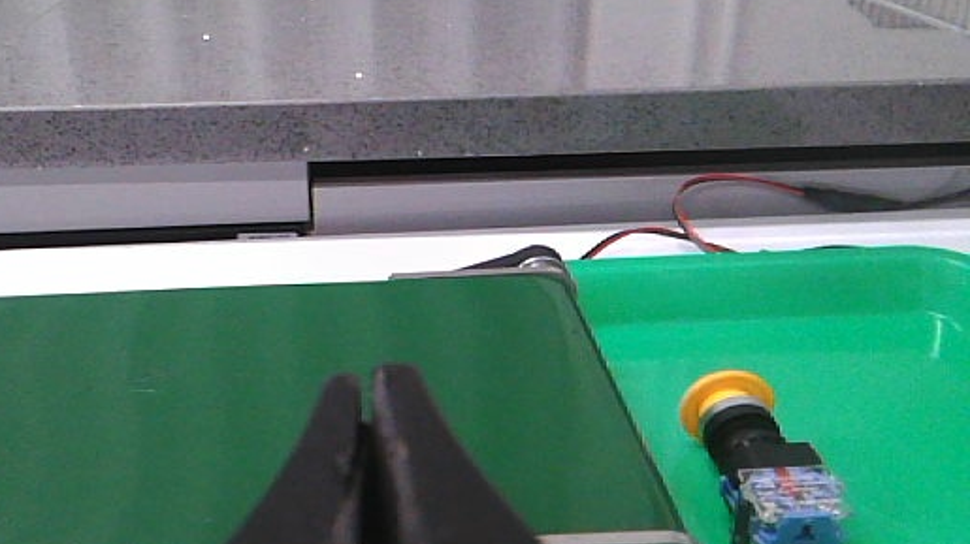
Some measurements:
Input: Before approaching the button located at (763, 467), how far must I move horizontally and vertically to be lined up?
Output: I'd say 143 millimeters to the right and 144 millimeters down.
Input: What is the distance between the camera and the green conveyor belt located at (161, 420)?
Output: 318 millimeters, roughly.
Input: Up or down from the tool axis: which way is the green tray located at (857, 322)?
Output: In the tool frame, the vertical direction toward the green tray located at (857, 322) is down.
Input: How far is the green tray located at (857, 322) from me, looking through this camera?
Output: Around 477 millimeters.
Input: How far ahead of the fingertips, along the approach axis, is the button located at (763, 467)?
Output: 188 millimeters ahead.
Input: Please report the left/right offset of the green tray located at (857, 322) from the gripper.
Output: Something like 248 millimeters to the right.
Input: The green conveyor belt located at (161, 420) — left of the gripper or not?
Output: yes
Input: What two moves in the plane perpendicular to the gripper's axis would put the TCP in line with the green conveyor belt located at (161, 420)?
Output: The alignment correction needed for the green conveyor belt located at (161, 420) in the end effector's frame is 73 millimeters to the left and 115 millimeters down.
